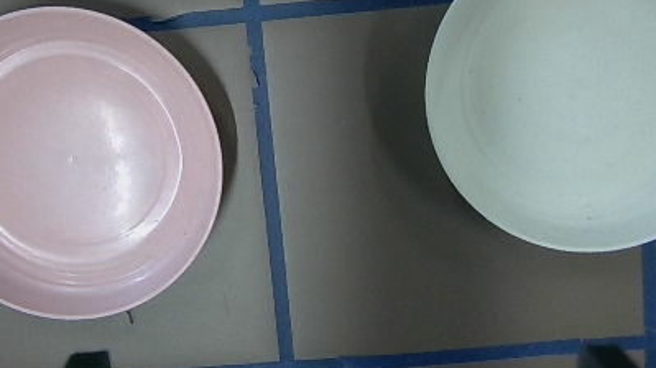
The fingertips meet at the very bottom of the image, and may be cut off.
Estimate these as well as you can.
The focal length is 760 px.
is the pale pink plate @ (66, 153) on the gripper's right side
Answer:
Nope
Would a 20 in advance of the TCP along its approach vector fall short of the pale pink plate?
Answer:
Nope
